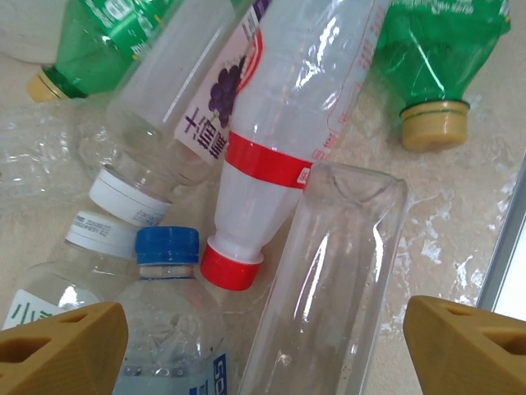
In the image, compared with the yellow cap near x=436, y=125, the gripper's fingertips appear lower.
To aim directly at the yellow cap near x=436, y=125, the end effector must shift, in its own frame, up.
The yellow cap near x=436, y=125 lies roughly 12.5 cm from the fingertips.
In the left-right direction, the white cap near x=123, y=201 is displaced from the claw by 6.8 cm left.
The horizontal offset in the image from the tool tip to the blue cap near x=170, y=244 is 4.5 cm left.
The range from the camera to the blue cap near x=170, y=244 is 15.7 cm.
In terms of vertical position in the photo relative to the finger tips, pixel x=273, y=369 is further down.
